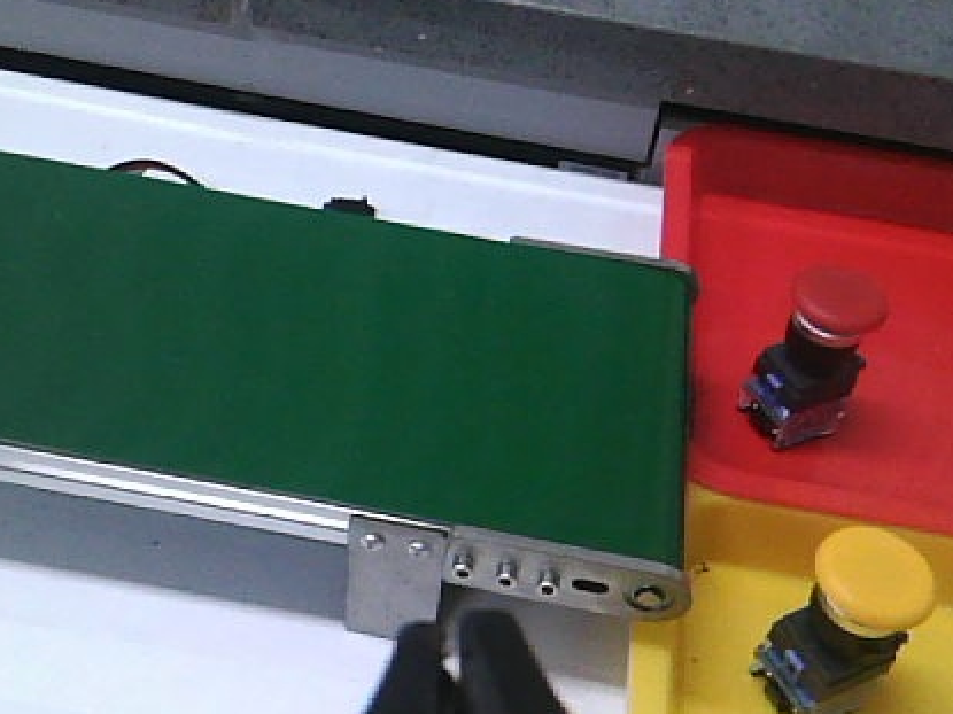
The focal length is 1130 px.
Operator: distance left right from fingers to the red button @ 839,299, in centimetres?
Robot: Right by 14.9 cm.
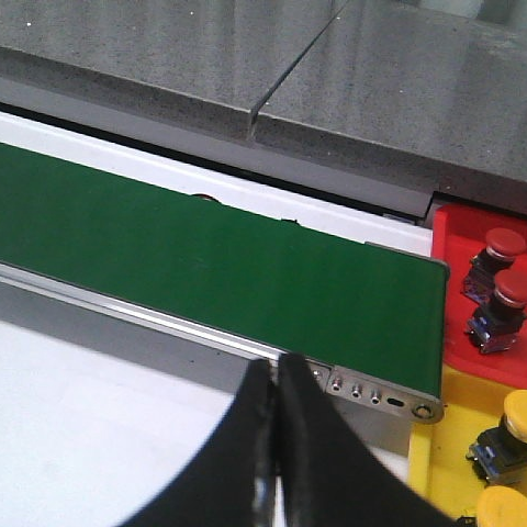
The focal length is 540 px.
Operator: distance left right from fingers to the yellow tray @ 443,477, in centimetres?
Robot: Right by 12.2 cm.
